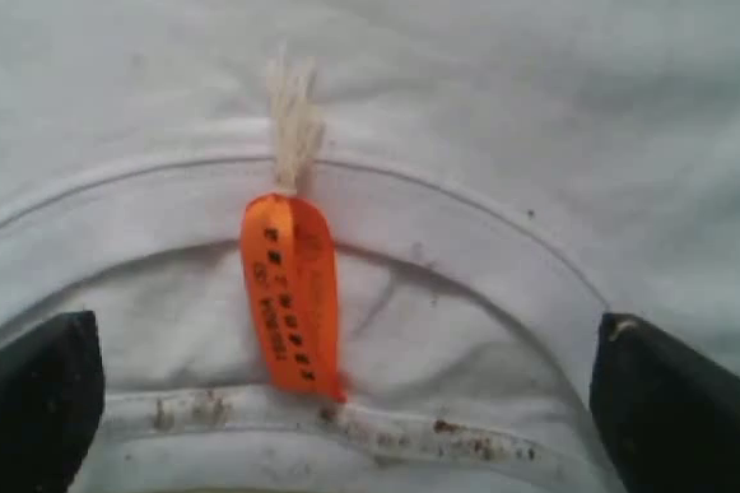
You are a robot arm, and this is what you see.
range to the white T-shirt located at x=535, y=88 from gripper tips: 7.1 cm
